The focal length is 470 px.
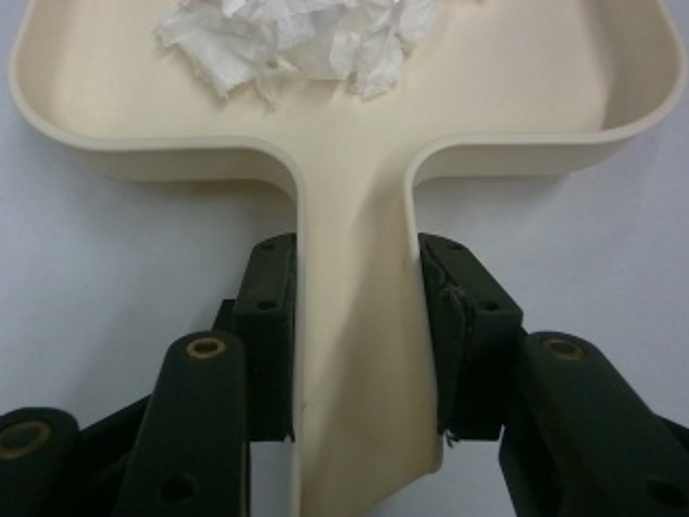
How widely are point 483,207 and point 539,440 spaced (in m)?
0.091

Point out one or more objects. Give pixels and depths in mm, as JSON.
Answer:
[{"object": "cream dustpan", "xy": [352, 119], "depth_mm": 138}]

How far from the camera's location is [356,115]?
138 mm

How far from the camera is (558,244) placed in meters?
0.145

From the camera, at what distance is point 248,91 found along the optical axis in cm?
14.1

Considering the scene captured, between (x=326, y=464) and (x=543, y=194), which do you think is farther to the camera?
(x=543, y=194)

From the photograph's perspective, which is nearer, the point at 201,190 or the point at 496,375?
the point at 496,375

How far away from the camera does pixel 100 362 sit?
125mm

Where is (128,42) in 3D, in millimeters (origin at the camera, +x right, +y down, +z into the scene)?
(-70, -70, 145)

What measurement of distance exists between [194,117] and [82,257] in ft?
0.175

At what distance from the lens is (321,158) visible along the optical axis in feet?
0.426

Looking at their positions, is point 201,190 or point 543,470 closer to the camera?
point 543,470

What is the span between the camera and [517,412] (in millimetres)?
73

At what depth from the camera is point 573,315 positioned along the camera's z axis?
0.139 metres

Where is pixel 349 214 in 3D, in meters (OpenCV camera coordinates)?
(0.001, -0.011, 0.119)

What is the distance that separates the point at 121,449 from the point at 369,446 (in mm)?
48

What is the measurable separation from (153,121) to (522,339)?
0.382 feet

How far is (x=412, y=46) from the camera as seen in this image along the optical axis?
0.480 ft
